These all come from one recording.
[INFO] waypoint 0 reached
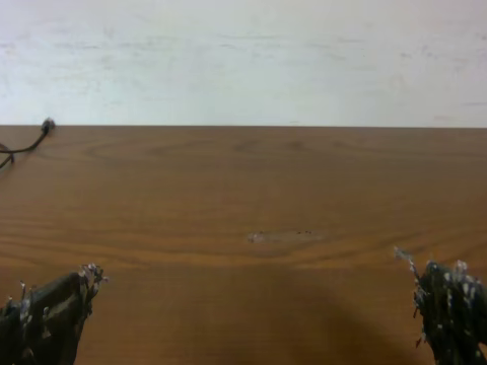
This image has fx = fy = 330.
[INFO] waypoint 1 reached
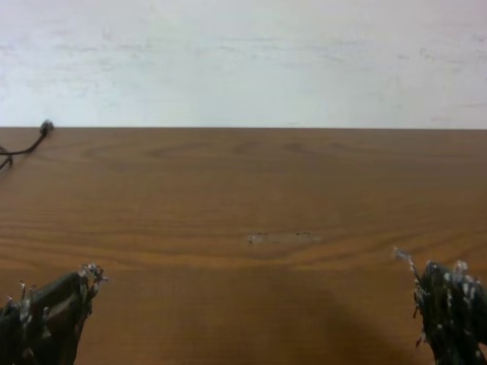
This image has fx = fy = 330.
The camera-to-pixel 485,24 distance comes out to 525 mm.
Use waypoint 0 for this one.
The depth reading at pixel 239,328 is 267 mm.
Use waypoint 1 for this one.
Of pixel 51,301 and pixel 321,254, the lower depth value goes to pixel 51,301.
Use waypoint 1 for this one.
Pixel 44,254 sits 335 mm from the camera.
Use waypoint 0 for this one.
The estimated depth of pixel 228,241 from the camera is 353 mm.
